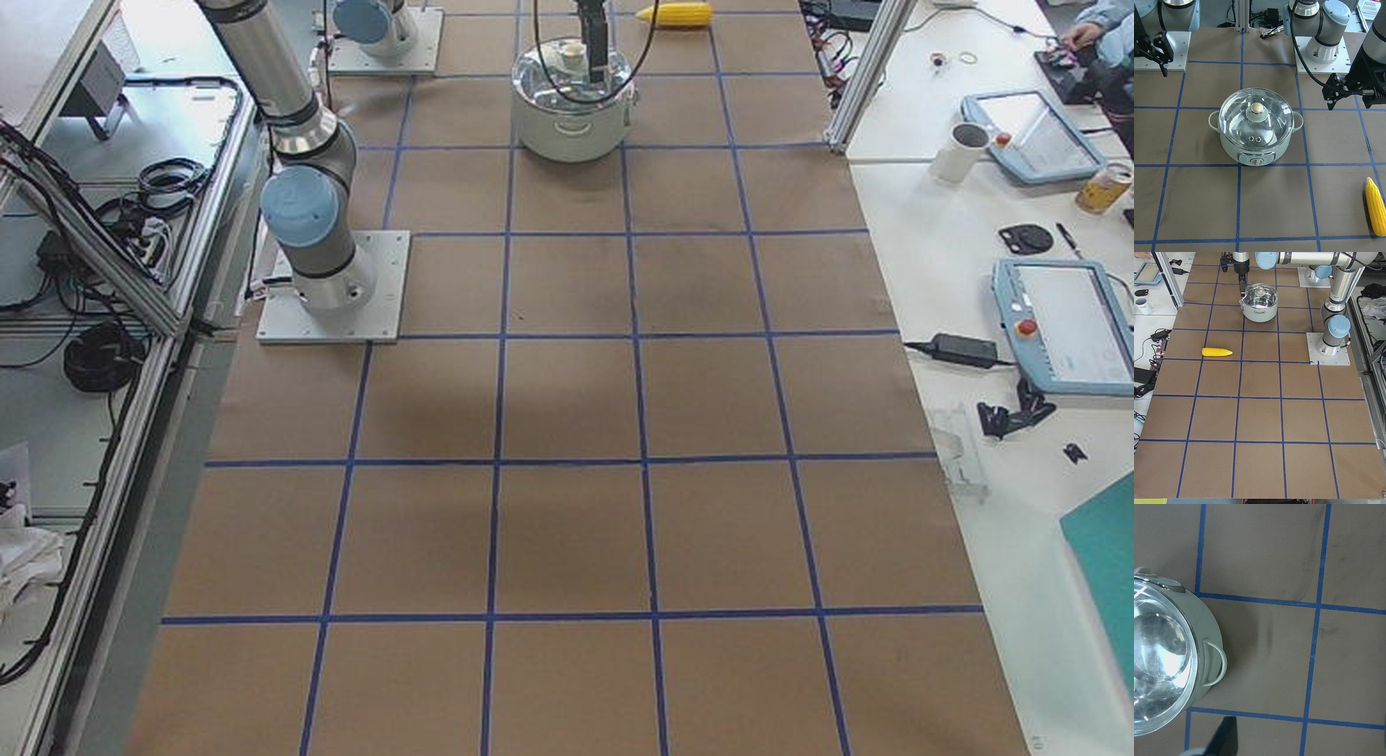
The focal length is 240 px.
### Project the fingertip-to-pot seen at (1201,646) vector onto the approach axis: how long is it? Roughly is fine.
~209 millimeters

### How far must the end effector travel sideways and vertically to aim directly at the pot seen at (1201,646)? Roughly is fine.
left: 148 millimeters, then up: 15 millimeters

